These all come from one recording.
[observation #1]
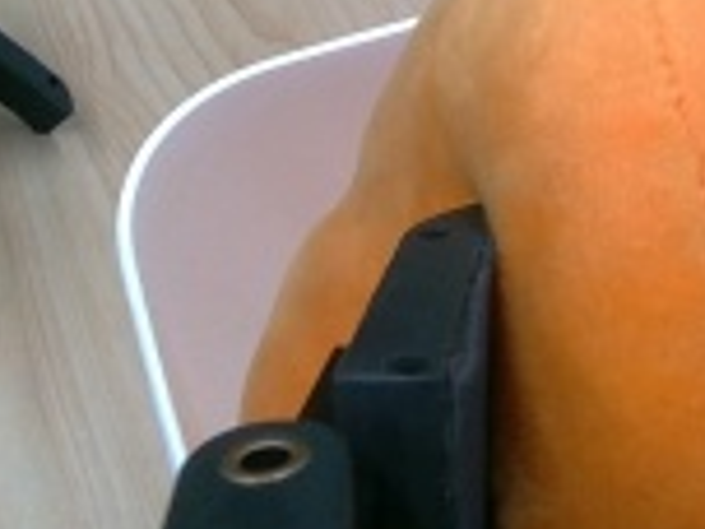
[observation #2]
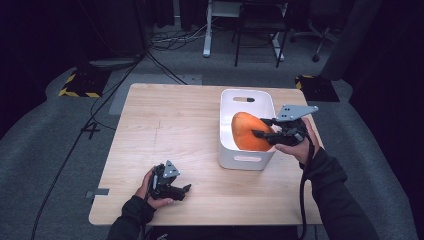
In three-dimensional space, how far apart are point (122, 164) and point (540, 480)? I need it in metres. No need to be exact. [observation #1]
The distance of point (122, 164) from point (540, 480) is about 0.31 m.
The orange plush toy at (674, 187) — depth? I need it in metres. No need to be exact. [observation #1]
The orange plush toy at (674, 187) has a depth from the camera of 0.07 m.
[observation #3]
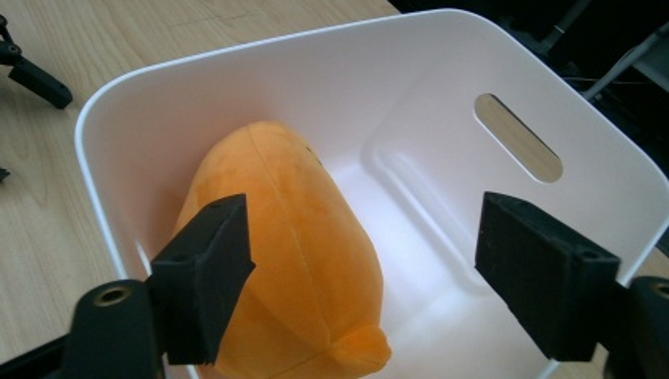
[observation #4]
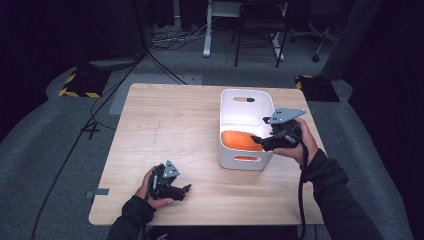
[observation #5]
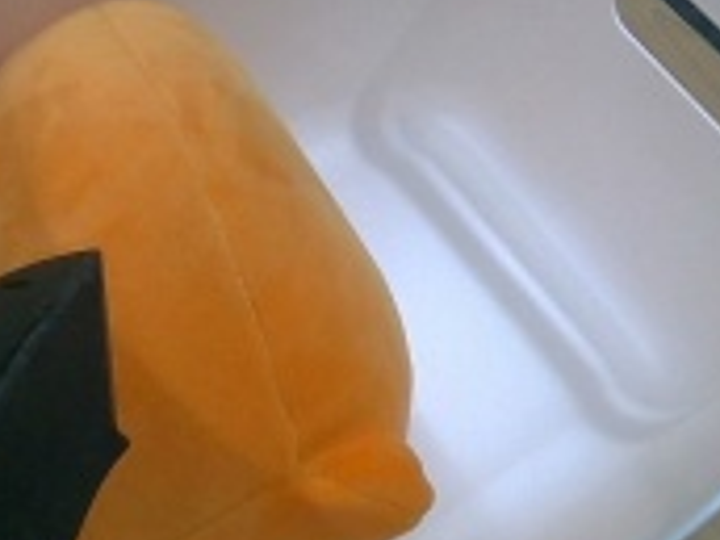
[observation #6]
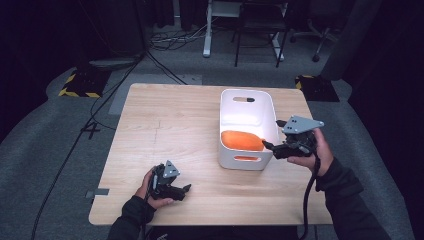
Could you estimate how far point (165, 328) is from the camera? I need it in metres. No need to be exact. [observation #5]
From the lens, point (165, 328) is about 0.16 m away.
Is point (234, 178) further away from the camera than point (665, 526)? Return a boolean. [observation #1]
true
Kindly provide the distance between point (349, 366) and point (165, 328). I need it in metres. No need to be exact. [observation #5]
Point (165, 328) lies at a distance from point (349, 366) of about 0.04 m.
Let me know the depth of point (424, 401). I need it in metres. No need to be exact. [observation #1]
Measured from the camera, point (424, 401) is 0.07 m away.
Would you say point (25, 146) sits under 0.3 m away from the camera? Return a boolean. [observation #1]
false
